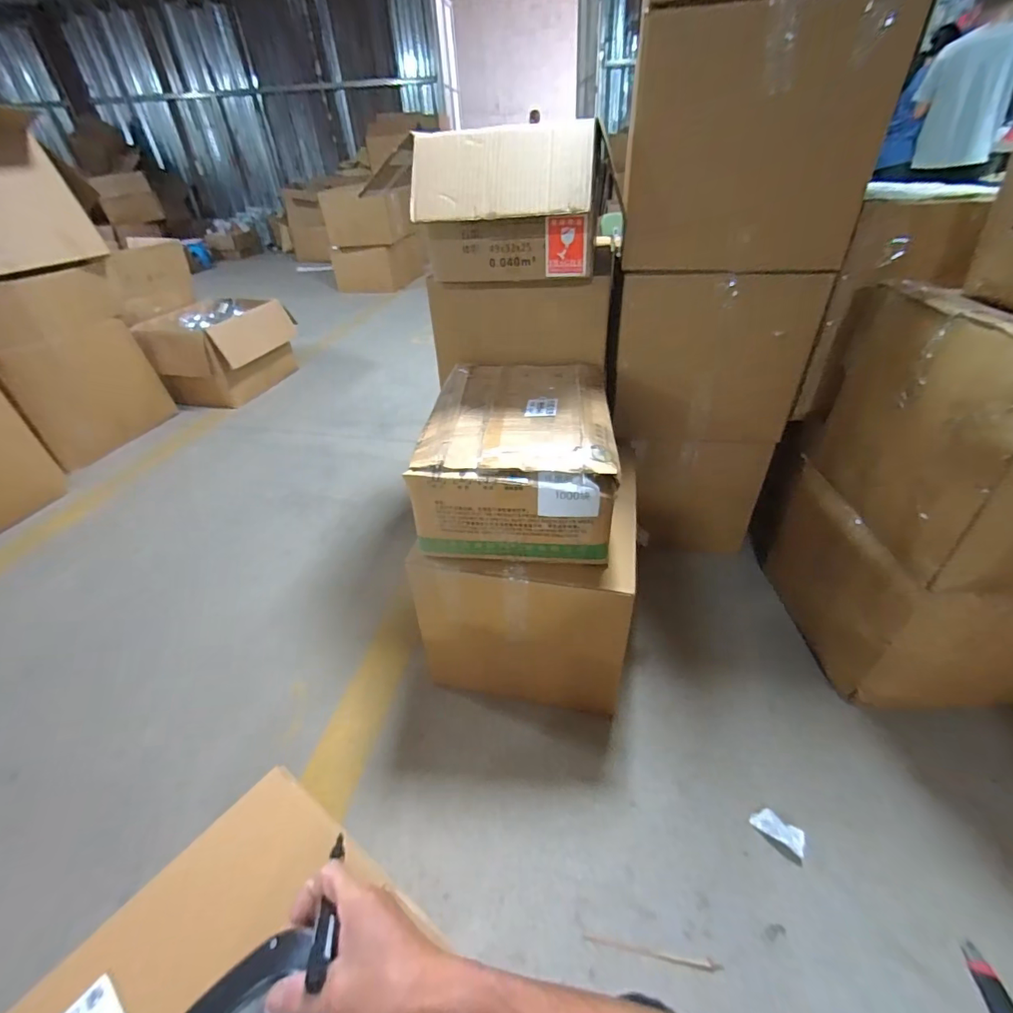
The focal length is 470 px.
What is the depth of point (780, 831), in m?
0.857
